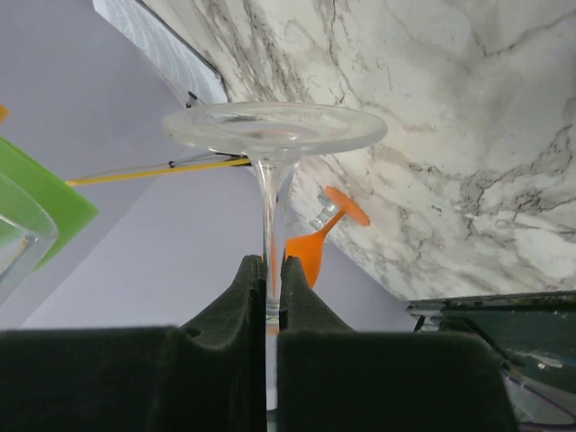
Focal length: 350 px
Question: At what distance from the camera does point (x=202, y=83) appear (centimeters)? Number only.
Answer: 50.1

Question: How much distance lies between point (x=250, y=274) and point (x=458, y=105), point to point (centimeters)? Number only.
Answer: 12.4

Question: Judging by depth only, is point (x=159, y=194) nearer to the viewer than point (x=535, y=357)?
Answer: nope

